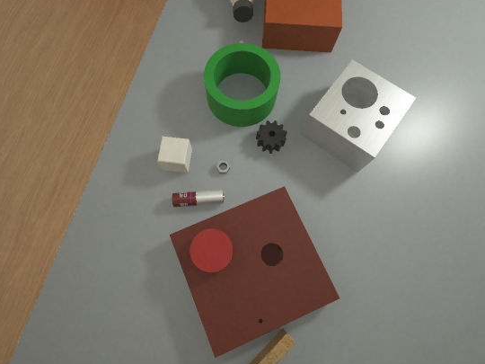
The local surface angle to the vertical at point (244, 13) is 0°.
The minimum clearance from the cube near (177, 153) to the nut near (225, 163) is 3.8 cm.
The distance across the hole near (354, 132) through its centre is 1.6 cm.
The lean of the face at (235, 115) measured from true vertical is 0°.
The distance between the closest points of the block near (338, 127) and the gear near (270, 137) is 2.2 cm.
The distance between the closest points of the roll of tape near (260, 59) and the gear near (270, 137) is 1.1 cm.
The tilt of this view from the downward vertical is 17°.
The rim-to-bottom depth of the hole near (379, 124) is 0.8 cm.
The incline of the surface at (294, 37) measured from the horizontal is 90°.
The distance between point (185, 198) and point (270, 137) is 13.9 cm.
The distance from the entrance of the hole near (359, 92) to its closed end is 3.8 cm.
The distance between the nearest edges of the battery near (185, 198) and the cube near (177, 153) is 3.0 cm.
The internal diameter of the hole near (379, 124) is 1.2 cm.
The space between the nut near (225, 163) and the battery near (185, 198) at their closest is 2.5 cm.
